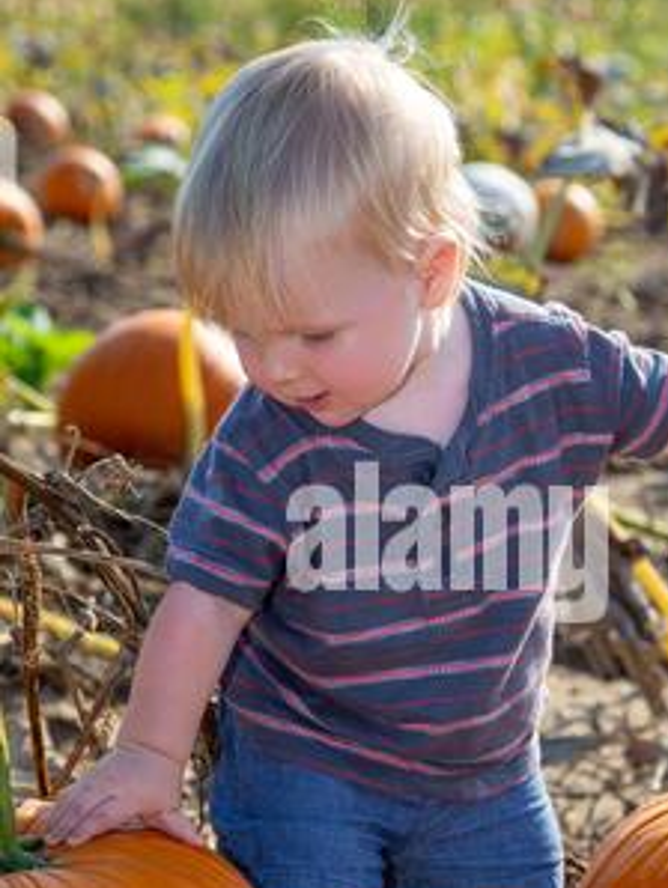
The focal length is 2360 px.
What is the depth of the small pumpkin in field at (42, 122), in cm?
1074.2
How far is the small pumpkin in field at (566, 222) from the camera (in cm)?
793.8
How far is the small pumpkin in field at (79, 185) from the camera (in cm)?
886.7
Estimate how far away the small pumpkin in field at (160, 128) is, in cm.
985.9
